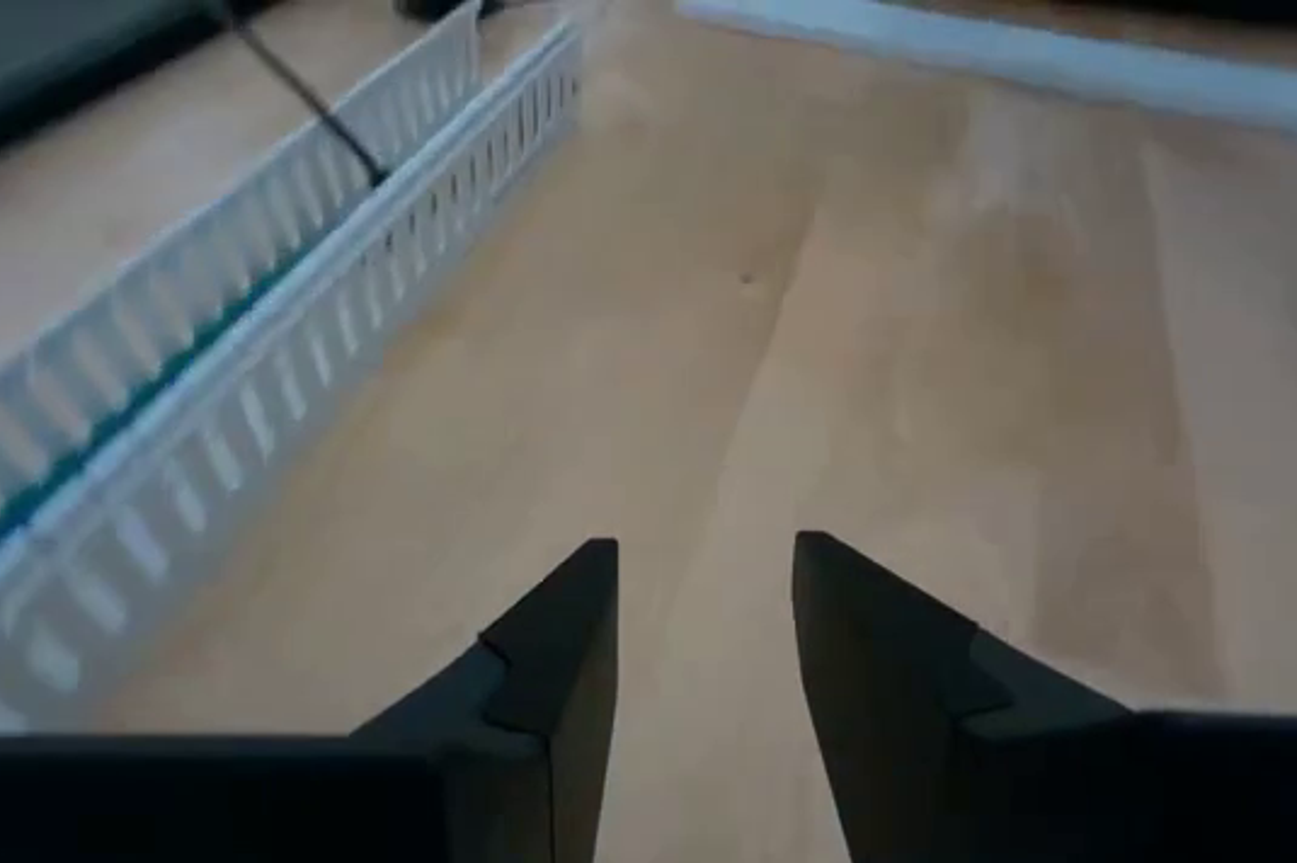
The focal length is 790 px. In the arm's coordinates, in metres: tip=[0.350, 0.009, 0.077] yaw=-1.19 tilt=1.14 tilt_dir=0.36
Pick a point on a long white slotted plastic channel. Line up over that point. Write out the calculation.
Long white slotted plastic channel: pixel (25, 641)
Spot straight below the gripper: (656, 789)
Offset right in the picture ≈ -0.133 m
Offset up in the picture ≈ 0.021 m
Picture right, in the arm's axes = (cos(yaw), sin(yaw)) = (cos(-1.19), sin(-1.19)) = (0.372, -0.928)
Picture up, in the arm's axes = (-sin(yaw), cos(yaw)) = (0.928, 0.372)
Move = offset right · picture right + offset up · picture up = -0.133 · (0.372, -0.928) + 0.021 · (0.928, 0.372) = (-0.030, 0.131) m
New position = tip + move = (0.350, 0.009) + (-0.030, 0.131) = (0.320, 0.140) m
Length of the move = √((-0.030)² + 0.131²) = 0.134 m
Lined up to begin with (within 0.02 m)? 0.134 ≥ 0.02, so no
